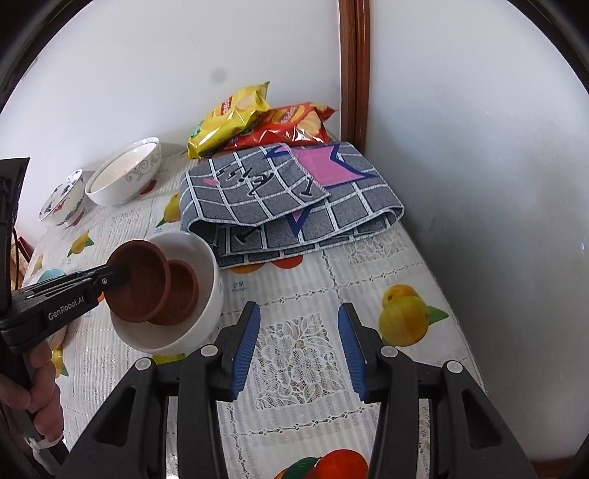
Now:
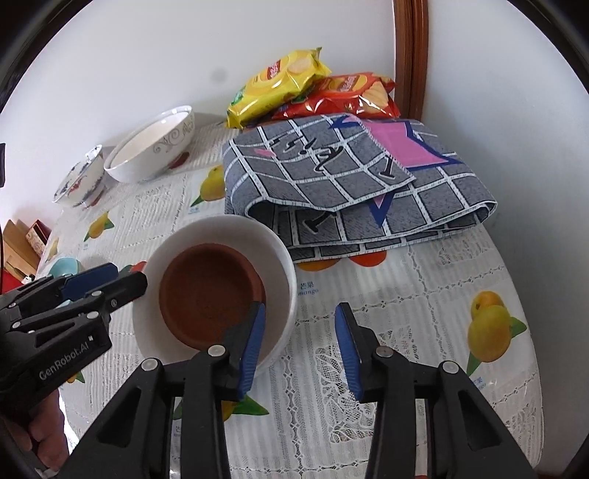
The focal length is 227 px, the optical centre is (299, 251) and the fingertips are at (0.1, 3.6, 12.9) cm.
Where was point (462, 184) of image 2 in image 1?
[371, 195]
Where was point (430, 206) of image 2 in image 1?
[339, 216]
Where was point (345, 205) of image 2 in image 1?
[265, 220]
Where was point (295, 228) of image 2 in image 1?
[228, 241]
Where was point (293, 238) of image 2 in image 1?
[227, 248]
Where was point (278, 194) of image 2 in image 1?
[211, 215]
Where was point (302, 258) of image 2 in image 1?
[234, 263]
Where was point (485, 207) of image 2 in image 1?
[389, 211]
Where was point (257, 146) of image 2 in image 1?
[206, 177]
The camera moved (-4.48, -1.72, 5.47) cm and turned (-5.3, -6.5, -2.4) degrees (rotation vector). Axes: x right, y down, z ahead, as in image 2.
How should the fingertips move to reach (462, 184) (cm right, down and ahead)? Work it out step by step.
Match in image 1: (371, 195)
Lens distortion: too large to triangulate
Depth by eye ~ 16.6 cm
Right of the camera ~ 15.3 cm
Down from the camera ~ -6.3 cm
From the fingertips = (right, down, depth) - fingertips = (15.3, -6.3, 16.6) - (0.1, 3.6, 12.9) = (15.2, -9.9, 3.7) cm
Between the fingers? no
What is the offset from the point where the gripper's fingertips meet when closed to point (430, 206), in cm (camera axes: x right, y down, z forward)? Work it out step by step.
Match in image 1: (339, 216)
Lens distortion: too large to triangulate
Depth by eye ~ 17.6 cm
Right of the camera ~ 11.8 cm
Down from the camera ~ -4.0 cm
From the fingertips = (right, down, depth) - fingertips = (11.8, -4.0, 17.6) - (0.1, 3.6, 12.9) = (11.7, -7.6, 4.7) cm
Between the fingers? no
